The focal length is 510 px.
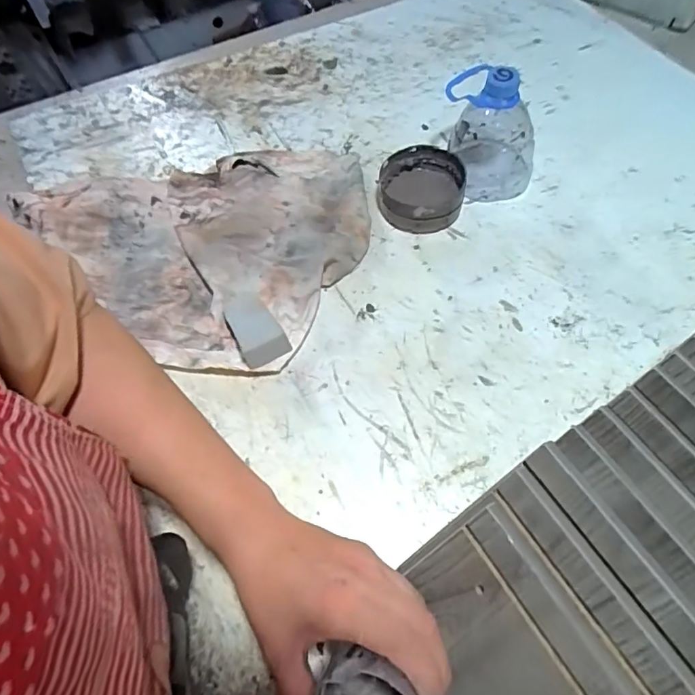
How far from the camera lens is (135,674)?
0.23 m

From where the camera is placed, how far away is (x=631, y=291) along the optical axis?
19.20 inches

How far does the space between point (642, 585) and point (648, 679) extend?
43 mm

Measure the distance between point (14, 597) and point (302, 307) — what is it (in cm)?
34.3

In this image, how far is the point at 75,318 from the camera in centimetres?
32.3

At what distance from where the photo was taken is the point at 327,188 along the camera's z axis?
55.6 centimetres

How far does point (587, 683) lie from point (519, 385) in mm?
233

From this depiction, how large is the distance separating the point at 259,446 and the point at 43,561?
0.837 feet

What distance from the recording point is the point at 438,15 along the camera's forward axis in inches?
29.99

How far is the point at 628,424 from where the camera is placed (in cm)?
31.6

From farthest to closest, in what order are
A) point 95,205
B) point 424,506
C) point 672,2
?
point 672,2 → point 95,205 → point 424,506

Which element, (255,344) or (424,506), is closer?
(424,506)

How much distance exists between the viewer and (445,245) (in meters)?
0.54

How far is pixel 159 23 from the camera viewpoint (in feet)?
5.04

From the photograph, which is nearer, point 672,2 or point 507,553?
point 507,553

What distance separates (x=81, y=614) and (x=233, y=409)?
26.0 cm

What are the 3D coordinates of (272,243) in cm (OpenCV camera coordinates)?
(-7.5, -10.8, 52.3)

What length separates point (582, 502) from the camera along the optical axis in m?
0.29

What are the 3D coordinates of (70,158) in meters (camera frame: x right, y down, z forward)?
(-0.337, -0.235, 0.641)

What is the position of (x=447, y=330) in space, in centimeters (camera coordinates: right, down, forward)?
(9.7, -1.8, 48.3)

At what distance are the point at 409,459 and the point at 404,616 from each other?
6.08 inches

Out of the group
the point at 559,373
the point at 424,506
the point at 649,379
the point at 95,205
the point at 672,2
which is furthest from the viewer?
the point at 672,2

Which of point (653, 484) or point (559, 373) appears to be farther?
point (559, 373)
